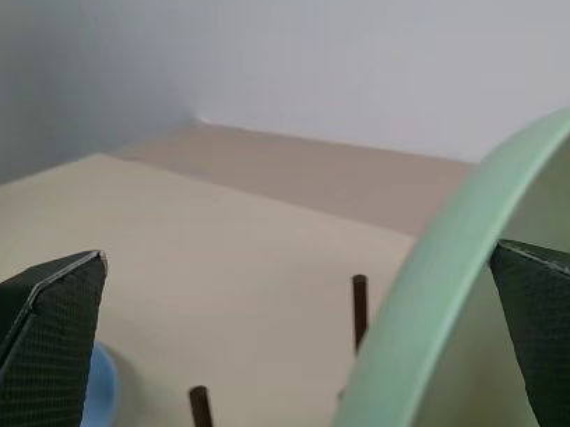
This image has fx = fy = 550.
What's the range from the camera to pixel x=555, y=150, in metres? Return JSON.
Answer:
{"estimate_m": 0.107}
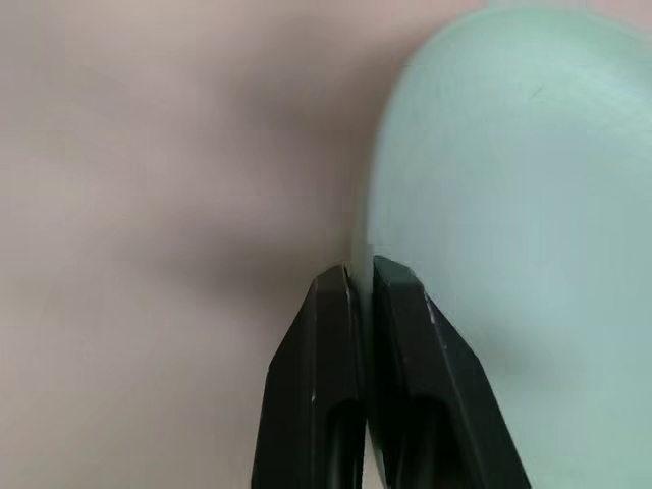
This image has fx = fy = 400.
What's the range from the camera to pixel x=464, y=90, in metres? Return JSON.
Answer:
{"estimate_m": 0.128}
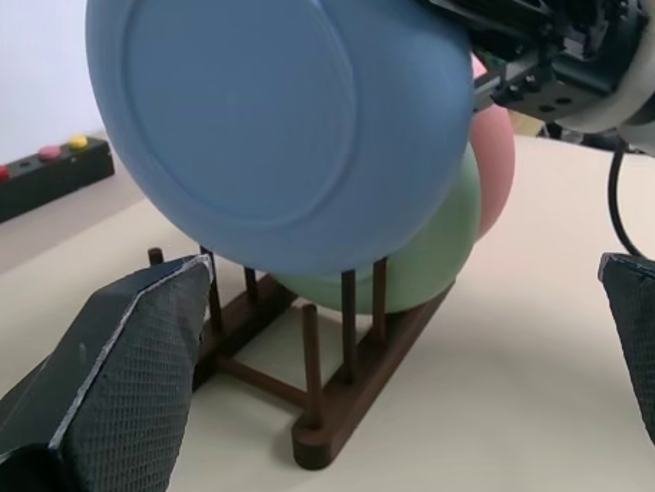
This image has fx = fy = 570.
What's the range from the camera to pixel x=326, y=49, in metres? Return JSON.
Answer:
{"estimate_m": 0.196}
